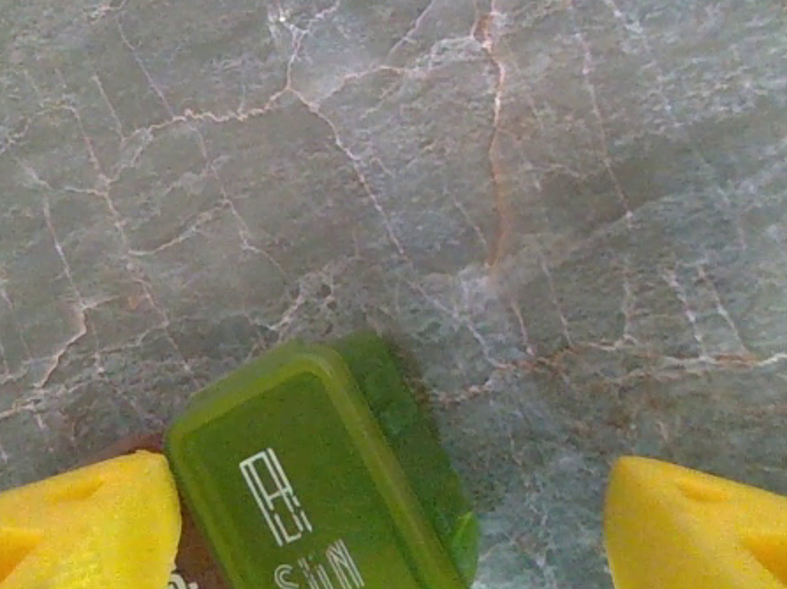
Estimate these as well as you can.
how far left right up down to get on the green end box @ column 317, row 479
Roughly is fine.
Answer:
left 10 mm / up 3 mm
